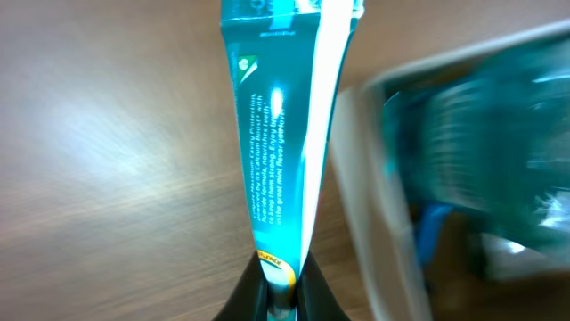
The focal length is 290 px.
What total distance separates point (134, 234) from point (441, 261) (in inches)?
9.10

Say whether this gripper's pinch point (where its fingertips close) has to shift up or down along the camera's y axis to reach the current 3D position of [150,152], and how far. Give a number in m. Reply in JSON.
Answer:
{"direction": "up", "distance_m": 0.040}

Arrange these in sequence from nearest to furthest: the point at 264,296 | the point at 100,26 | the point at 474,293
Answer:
the point at 264,296 < the point at 100,26 < the point at 474,293

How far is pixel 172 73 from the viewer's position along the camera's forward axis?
0.659 ft

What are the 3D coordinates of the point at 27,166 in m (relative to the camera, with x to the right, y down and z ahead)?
(-0.182, 0.003, 0.201)

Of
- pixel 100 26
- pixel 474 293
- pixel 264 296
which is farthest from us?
pixel 474 293

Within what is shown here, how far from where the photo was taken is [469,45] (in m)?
0.21

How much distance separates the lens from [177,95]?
7.96 inches

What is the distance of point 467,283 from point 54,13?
35.7cm

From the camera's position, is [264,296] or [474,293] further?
[474,293]

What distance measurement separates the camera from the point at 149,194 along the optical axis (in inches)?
8.15

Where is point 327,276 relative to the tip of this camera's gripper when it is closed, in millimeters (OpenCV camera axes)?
(32, 54, 123)

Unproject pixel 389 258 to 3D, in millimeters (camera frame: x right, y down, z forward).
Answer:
(79, 73, 219)

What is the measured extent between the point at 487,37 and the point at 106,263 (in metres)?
0.32

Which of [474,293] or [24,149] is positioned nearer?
[24,149]

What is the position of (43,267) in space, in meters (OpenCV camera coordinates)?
(-0.176, 0.077, 0.208)

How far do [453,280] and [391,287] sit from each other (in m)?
0.05

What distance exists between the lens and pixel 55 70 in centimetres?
19.7

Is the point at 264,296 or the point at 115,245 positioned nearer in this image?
the point at 264,296

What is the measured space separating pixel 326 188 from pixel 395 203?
0.176 ft

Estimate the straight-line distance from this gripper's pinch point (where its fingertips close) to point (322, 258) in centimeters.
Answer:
13.1

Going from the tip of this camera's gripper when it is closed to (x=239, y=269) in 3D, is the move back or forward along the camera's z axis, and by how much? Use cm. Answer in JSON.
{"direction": "forward", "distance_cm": 11.9}

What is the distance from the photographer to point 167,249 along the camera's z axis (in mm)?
211

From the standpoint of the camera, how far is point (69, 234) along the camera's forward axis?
207 millimetres

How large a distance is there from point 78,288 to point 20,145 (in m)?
0.11

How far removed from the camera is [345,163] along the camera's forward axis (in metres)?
0.21

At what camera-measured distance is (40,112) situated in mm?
199
